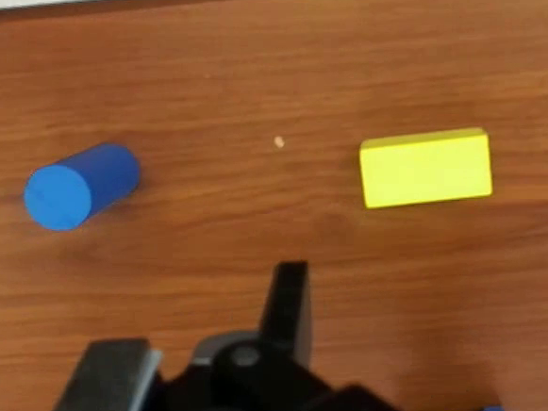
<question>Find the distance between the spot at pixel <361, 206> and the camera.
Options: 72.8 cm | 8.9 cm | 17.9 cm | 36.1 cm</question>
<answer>36.1 cm</answer>
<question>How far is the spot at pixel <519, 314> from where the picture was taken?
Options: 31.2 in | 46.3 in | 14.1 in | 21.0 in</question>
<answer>14.1 in</answer>
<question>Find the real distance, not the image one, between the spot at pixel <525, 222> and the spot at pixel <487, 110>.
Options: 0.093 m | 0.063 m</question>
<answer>0.063 m</answer>
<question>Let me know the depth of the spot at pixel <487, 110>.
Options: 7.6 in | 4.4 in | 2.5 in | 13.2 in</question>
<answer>13.2 in</answer>
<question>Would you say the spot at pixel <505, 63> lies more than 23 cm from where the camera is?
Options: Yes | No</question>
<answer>Yes</answer>
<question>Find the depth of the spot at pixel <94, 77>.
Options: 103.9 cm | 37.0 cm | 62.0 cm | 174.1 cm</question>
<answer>37.0 cm</answer>
